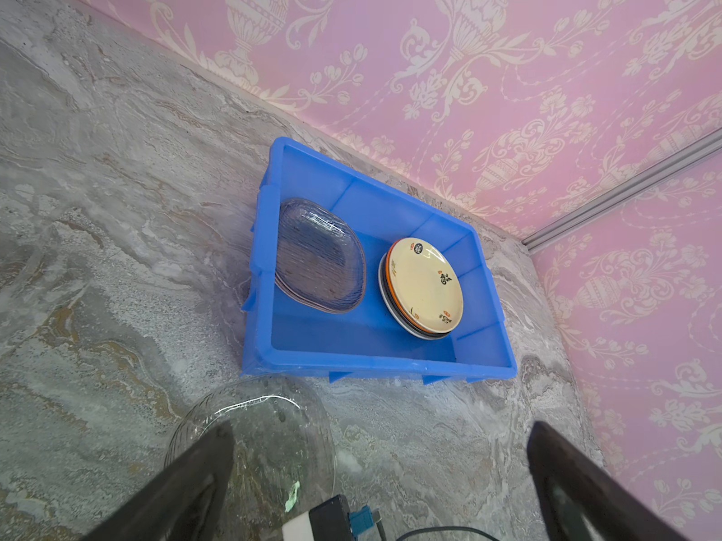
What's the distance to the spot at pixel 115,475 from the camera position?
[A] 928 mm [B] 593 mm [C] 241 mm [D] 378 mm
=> [C] 241 mm
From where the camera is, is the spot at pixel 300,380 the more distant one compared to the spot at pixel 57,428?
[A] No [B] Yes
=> [B] Yes
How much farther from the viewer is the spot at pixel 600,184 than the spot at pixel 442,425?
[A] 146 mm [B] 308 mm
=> [B] 308 mm
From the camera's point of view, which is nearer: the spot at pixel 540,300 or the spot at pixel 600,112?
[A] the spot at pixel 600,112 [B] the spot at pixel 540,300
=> [A] the spot at pixel 600,112
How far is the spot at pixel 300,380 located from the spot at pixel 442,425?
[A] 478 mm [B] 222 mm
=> [B] 222 mm
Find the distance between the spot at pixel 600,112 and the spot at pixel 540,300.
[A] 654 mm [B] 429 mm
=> [B] 429 mm
